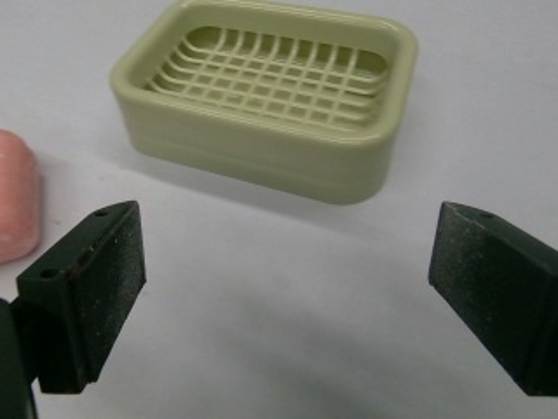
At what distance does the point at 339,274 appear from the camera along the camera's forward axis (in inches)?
5.50

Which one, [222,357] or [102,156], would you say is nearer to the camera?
[222,357]

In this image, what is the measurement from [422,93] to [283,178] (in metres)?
0.093

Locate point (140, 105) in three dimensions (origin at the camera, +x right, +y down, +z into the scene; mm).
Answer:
(-56, -42, 149)

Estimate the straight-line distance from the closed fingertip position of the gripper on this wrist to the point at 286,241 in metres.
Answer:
0.035

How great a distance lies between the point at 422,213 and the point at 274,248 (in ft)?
0.200

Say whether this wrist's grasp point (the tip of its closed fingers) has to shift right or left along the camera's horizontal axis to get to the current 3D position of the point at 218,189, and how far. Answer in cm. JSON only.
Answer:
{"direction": "left", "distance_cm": 2.8}

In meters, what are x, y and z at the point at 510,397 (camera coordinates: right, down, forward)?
(0.069, 0.056, 0.118)

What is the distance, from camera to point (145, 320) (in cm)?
13.0

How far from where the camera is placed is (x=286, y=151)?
0.466 ft

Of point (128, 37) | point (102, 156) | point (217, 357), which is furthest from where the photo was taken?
point (128, 37)

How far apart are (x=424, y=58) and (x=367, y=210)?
10.9 centimetres

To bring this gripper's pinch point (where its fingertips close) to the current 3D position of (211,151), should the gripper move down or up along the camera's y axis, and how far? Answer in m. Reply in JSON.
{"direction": "up", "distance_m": 0.030}

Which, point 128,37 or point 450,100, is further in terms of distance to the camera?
point 128,37

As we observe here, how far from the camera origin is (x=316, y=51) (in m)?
0.185

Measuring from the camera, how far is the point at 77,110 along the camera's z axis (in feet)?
0.629

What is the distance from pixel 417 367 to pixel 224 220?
0.086 metres

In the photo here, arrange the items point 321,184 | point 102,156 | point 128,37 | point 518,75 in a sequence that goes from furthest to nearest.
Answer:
point 128,37 > point 518,75 > point 102,156 > point 321,184

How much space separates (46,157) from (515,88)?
23.3 centimetres

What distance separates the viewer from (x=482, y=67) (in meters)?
0.206

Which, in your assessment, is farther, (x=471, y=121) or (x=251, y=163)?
(x=471, y=121)

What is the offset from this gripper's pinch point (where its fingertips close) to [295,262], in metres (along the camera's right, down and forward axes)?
(0.004, 0.013, 0.030)

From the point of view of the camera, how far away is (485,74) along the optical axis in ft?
0.664

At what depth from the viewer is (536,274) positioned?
0.229 ft

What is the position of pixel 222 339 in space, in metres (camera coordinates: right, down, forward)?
(-0.019, 0.044, 0.126)

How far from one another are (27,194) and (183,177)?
61 millimetres

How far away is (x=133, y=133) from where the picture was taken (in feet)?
0.540
